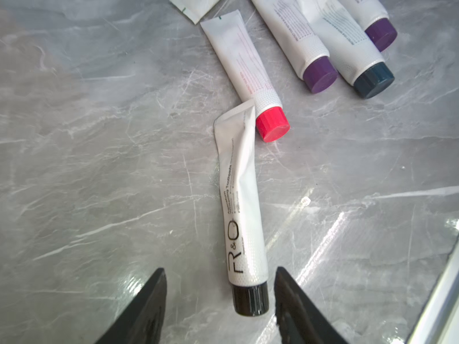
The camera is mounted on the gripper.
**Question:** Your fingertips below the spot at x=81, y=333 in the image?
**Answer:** No.

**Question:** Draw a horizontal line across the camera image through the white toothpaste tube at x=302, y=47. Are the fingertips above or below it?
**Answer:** Below.

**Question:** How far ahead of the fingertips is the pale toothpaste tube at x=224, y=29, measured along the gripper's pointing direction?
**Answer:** Approximately 21 cm.

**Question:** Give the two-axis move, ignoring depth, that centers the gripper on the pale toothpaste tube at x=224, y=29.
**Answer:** 0 cm to the right, 12 cm up.

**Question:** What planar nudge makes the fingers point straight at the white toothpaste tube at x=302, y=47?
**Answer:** 8 cm to the right, 10 cm up.

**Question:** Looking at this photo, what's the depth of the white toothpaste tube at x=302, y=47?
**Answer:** Approximately 20 cm.

